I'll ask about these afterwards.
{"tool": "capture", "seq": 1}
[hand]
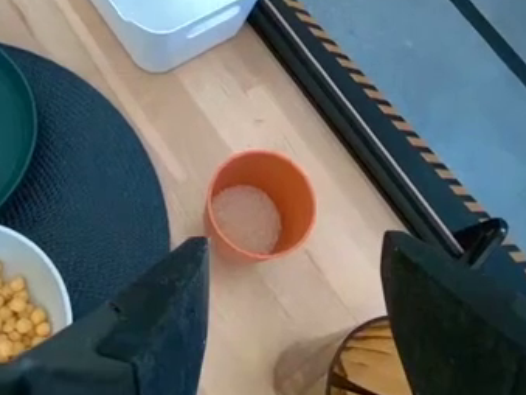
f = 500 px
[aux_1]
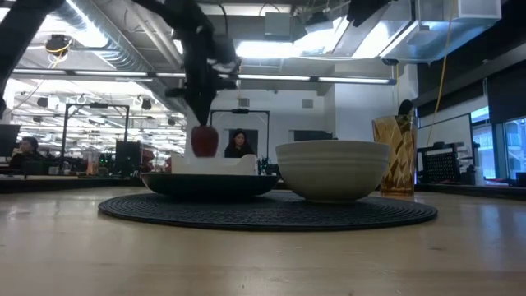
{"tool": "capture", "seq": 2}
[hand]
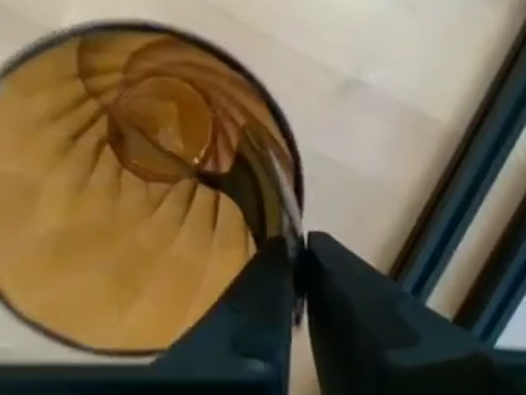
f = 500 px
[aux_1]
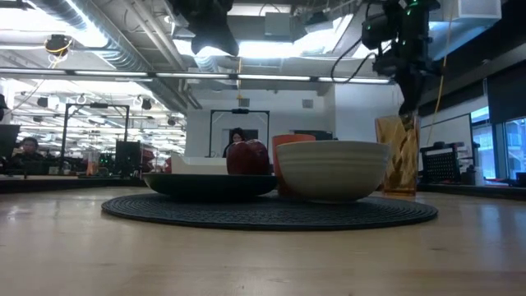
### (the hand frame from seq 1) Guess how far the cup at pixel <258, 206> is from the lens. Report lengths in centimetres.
45.4 centimetres

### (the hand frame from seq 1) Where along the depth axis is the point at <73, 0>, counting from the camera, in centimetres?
47.6 centimetres

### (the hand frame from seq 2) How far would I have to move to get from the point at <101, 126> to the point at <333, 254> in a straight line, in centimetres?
21.1 centimetres

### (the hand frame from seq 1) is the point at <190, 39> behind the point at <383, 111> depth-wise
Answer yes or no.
no

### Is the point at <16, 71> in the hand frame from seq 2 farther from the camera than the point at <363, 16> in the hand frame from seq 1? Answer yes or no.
no

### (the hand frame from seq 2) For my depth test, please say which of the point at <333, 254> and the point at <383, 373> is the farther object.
the point at <333, 254>

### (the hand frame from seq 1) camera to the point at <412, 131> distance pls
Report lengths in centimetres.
152.1 centimetres

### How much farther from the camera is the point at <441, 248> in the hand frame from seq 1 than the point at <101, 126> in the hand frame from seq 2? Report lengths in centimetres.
21.4 centimetres

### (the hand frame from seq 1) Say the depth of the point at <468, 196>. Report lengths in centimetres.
149.7 centimetres

